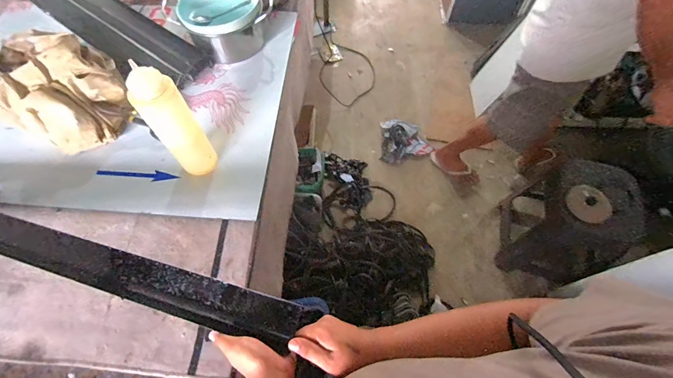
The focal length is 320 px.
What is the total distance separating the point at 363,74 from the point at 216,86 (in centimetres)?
134.5

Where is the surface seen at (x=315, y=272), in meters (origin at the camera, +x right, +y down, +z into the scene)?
(-0.085, 0.340, 1.316)

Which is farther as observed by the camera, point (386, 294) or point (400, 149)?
point (400, 149)

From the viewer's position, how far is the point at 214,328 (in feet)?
1.595

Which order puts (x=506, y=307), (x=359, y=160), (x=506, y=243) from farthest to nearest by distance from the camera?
(x=359, y=160), (x=506, y=243), (x=506, y=307)

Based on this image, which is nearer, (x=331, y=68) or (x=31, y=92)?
(x=31, y=92)

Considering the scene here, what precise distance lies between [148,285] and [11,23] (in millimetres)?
1078

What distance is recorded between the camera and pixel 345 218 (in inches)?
61.06

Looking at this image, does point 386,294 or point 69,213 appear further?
point 386,294

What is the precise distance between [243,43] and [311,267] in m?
0.856

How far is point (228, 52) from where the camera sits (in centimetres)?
90.6

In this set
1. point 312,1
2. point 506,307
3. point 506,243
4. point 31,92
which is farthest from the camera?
point 506,243

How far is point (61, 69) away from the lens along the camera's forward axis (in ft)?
2.316

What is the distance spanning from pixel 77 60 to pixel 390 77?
166.2 centimetres

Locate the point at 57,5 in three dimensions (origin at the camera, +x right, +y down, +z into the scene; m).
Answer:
(-0.824, -0.543, 0.954)

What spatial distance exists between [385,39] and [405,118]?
0.649 meters

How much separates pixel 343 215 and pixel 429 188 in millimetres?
486

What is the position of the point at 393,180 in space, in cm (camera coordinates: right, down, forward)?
(30.2, -4.3, 169.8)

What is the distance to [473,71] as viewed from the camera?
2053mm

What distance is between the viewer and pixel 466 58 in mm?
2086

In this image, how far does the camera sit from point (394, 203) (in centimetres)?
164.7

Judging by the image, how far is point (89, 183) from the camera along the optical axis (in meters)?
0.770

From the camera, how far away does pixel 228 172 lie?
74.7 centimetres
